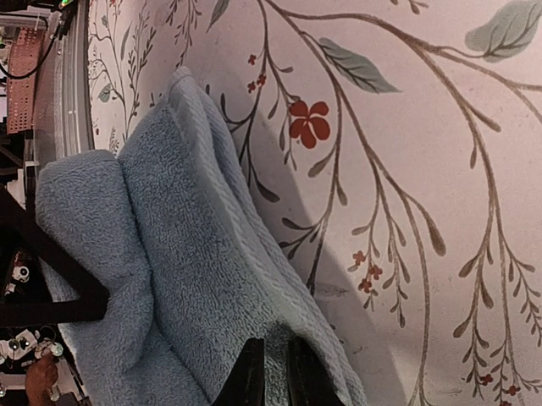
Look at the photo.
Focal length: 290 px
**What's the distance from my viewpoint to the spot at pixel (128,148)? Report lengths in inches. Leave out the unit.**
4.9

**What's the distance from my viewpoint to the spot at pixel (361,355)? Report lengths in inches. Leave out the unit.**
3.2

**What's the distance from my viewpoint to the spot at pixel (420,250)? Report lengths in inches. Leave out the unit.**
2.7

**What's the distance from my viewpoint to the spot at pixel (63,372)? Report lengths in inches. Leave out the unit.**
25.7

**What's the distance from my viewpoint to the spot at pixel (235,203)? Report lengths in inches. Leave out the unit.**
3.6

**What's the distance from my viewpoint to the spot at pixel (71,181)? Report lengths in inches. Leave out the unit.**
4.3

